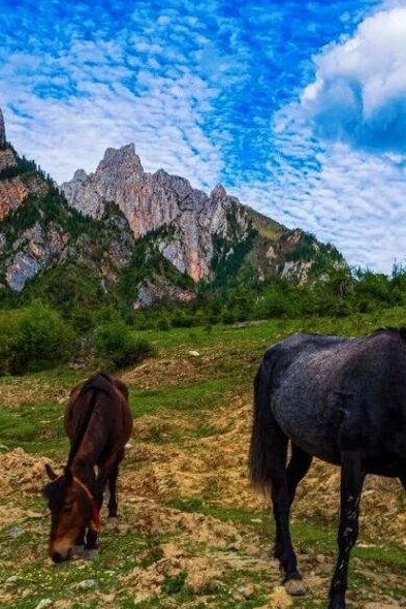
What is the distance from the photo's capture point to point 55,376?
4523cm

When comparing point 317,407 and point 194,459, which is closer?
point 317,407

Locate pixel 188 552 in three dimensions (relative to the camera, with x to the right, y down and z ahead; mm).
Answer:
(-249, 4193, 9744)

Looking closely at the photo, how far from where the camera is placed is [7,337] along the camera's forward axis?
187ft

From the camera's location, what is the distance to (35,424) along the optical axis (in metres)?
29.2

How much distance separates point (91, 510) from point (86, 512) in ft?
0.36

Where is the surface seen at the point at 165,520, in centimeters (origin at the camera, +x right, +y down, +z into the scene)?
(-80, 464, 1234)

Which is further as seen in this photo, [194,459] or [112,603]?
[194,459]

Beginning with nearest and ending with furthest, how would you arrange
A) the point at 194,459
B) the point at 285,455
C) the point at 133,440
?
the point at 285,455
the point at 194,459
the point at 133,440

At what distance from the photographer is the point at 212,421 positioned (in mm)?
25682

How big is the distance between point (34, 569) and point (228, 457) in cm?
1084

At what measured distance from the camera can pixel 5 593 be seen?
8.58m

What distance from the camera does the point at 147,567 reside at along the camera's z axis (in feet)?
28.9

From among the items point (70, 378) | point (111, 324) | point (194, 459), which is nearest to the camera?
point (194, 459)

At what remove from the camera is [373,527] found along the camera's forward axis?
1259 centimetres

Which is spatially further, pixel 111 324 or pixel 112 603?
pixel 111 324

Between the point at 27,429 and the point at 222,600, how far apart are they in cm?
2268

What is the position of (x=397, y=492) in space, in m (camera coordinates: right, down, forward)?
(4.47, 4.37, 13.47)

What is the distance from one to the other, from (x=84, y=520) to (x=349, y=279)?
5285 centimetres

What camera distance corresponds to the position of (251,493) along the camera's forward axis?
1623cm

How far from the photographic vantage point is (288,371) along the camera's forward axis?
8.85 metres

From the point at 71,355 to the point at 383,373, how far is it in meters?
49.2

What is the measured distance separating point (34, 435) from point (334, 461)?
2252cm
